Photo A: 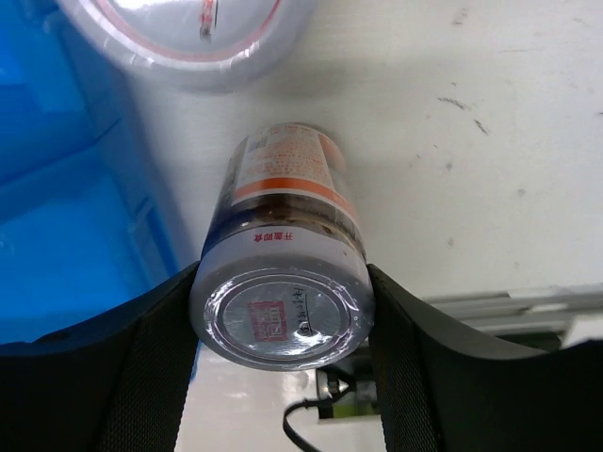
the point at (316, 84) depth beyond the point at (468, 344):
0.11 m
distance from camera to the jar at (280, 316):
0.12 m
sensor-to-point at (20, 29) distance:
0.12 m
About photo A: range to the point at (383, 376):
0.11 m
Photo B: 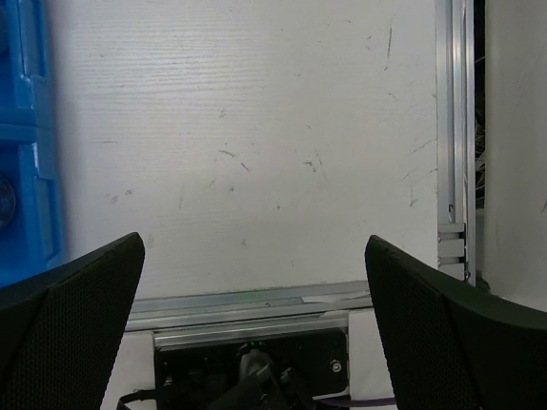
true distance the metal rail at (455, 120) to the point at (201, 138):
0.29 m
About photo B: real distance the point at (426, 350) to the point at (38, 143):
0.32 m
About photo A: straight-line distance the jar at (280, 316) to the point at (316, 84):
0.12 m
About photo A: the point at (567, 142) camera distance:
0.20 m
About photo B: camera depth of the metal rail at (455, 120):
0.44 m
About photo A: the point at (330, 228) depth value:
0.12 m
